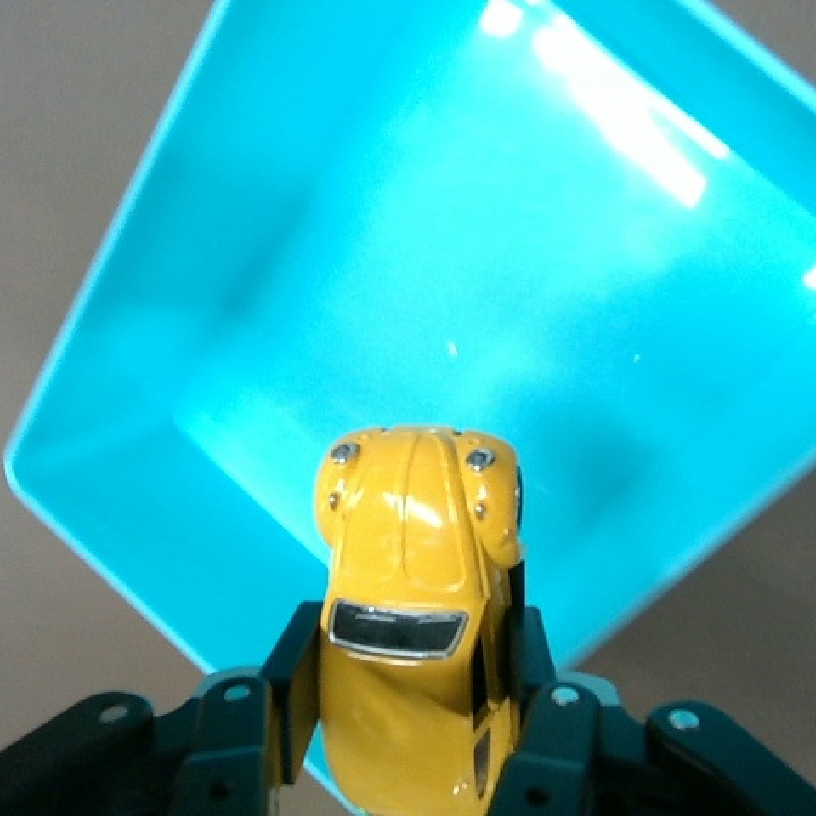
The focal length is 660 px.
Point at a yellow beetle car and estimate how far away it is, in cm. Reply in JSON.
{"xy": [417, 510], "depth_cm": 14.2}
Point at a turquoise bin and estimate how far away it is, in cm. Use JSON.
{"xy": [577, 230], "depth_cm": 29.7}
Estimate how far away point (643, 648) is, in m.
0.343
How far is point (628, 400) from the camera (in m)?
0.310
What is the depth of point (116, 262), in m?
0.269
